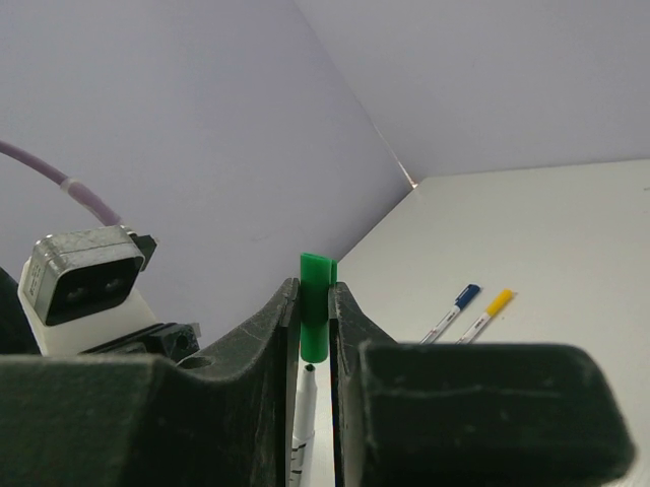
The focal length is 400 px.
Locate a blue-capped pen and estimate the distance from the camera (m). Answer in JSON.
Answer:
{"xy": [453, 309], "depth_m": 0.521}

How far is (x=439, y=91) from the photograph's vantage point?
72.9cm

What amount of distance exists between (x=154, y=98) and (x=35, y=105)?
7.11 inches

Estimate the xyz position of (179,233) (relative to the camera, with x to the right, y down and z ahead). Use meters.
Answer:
(-0.290, -0.013, 0.753)

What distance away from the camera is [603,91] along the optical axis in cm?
52.6

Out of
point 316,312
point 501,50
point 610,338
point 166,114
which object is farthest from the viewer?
point 166,114

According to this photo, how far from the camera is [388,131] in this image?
0.919 metres

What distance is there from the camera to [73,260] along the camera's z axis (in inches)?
7.09

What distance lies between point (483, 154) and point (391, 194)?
26.3 cm

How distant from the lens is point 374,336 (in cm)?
9.0

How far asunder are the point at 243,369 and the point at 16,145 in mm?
762

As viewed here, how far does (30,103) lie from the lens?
2.069ft

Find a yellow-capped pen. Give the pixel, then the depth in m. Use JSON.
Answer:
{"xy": [488, 314], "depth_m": 0.480}

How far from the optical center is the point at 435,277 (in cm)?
61.3

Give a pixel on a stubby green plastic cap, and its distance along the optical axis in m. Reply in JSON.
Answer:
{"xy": [317, 309], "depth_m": 0.146}

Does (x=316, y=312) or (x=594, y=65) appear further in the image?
(x=594, y=65)

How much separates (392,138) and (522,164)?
1.031 feet

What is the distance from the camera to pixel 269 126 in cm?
81.8

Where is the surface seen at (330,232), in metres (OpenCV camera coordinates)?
(-0.005, -0.018, 0.905)

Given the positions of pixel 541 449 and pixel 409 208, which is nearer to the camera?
pixel 541 449
